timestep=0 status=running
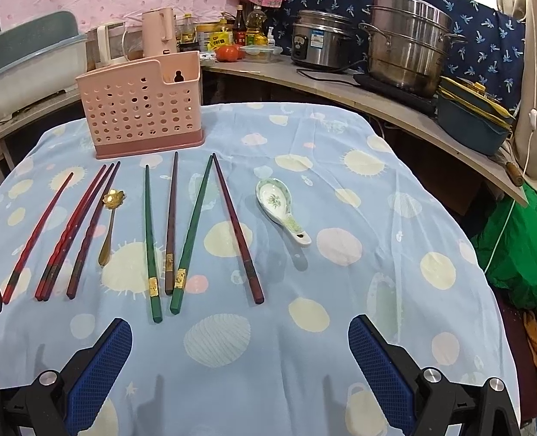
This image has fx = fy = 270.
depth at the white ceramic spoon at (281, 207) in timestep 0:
0.288 m.
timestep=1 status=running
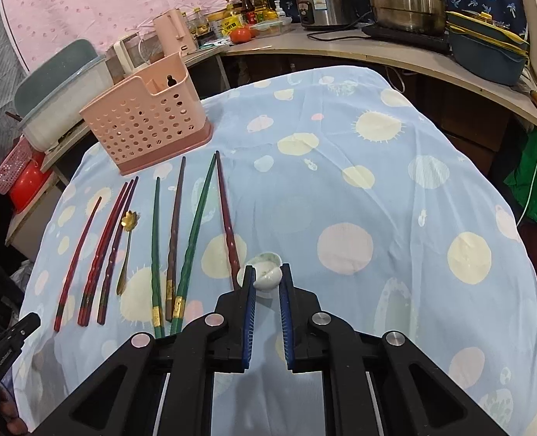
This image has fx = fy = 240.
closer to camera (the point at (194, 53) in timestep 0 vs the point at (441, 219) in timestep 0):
The point at (441, 219) in timestep 0.
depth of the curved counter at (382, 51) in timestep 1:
0.453 m.
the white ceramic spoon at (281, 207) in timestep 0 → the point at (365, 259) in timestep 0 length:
0.105 m.
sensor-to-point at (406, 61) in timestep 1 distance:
0.385 m.
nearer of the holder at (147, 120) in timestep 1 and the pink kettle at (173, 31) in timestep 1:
The holder.
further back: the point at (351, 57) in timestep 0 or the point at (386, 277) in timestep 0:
The point at (351, 57) in timestep 0.
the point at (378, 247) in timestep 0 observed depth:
0.252 m.
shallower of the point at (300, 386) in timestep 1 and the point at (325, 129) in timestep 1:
The point at (300, 386) in timestep 1.
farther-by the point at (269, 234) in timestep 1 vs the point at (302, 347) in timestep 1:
0.149 m.
